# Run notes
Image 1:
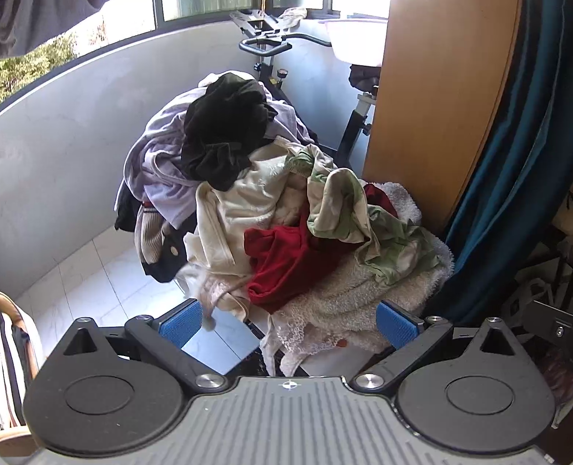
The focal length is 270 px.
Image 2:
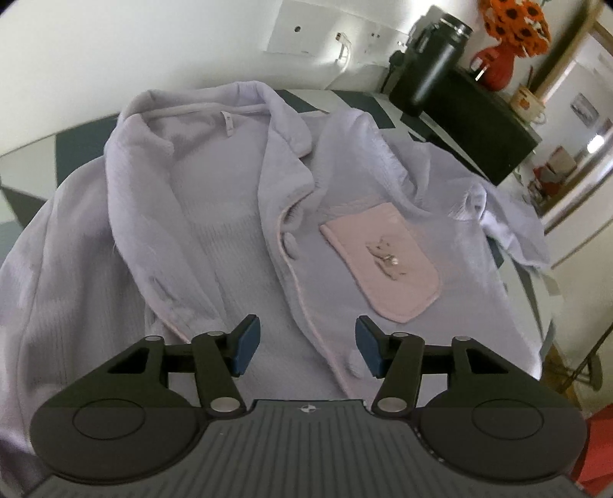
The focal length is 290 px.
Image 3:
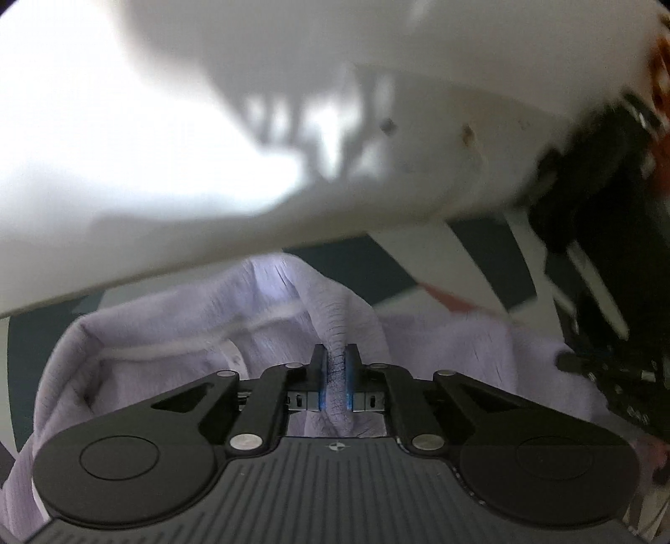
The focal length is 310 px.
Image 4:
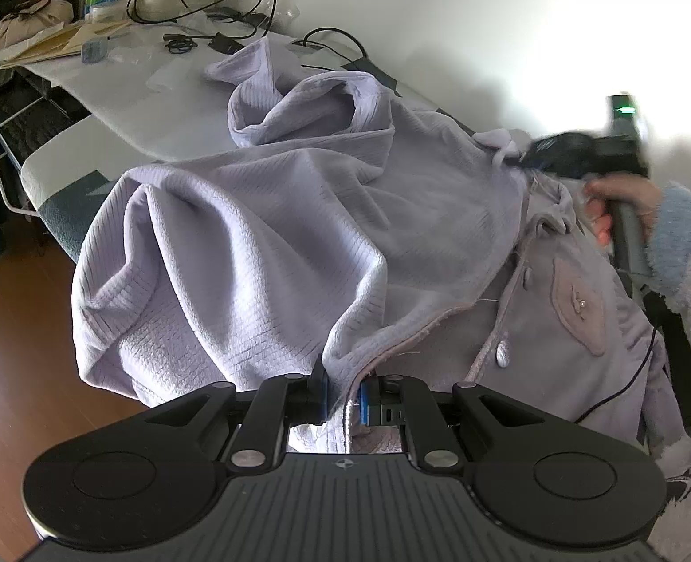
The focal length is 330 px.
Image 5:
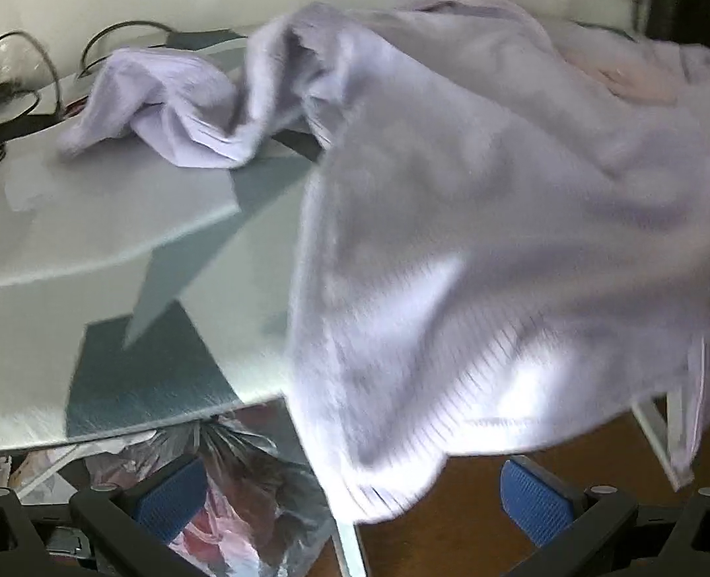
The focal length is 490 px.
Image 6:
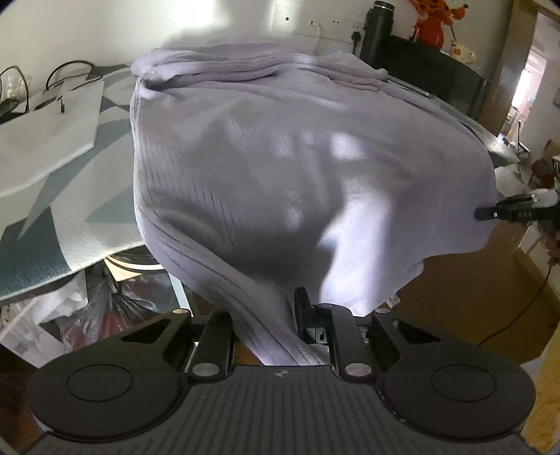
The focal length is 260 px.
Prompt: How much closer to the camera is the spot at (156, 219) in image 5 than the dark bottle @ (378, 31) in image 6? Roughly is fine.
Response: 31 cm

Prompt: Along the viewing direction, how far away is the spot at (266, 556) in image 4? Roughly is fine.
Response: 4 cm

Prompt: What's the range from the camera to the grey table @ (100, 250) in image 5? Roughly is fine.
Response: 25 cm

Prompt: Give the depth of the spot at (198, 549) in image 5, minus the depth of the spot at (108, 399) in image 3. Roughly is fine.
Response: 46 cm

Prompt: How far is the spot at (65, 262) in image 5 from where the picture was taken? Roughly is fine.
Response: 24 cm

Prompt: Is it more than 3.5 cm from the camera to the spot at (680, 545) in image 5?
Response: Yes

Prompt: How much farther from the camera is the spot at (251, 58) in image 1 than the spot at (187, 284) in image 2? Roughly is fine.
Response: 138 cm

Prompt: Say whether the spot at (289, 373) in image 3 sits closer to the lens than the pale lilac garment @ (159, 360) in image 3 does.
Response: Yes

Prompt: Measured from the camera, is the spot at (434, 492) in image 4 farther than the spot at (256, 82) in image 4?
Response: No

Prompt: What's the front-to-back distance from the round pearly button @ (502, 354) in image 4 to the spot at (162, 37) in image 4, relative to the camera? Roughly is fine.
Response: 9 cm

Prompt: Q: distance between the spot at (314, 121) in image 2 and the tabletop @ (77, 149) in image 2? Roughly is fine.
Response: 28 cm

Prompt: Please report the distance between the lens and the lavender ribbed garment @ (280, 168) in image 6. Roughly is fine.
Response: 16 cm

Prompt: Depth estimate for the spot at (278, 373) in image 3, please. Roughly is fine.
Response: 9 cm

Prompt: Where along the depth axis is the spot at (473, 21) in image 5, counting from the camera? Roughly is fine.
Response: 46 cm

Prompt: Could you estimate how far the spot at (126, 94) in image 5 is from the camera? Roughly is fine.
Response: 32 cm

